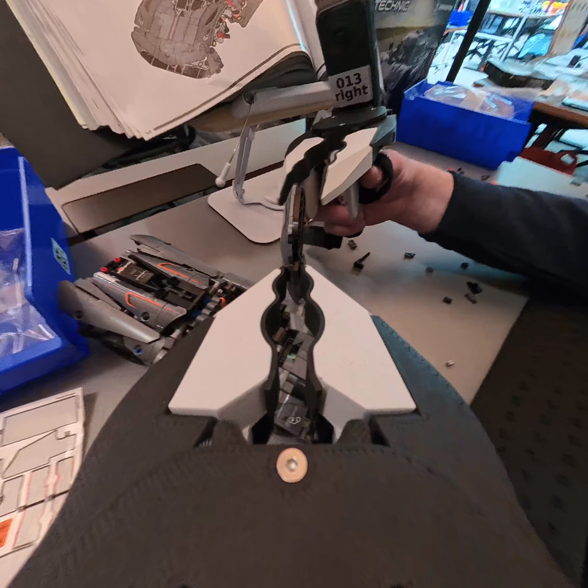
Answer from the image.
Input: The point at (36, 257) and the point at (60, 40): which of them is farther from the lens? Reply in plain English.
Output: The farther one is the point at (36, 257).
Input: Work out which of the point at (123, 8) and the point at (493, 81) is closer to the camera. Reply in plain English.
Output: The point at (123, 8), I think.
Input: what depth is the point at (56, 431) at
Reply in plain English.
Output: Around 21.6 centimeters.
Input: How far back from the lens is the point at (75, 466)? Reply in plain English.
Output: About 20.3 centimeters from the camera.
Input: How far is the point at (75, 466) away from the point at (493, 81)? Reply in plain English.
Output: Close to 222.9 centimeters.
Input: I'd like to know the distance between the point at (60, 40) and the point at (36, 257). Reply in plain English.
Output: Roughly 17.6 centimeters.
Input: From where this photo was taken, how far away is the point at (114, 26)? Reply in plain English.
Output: 20.6 centimeters from the camera.
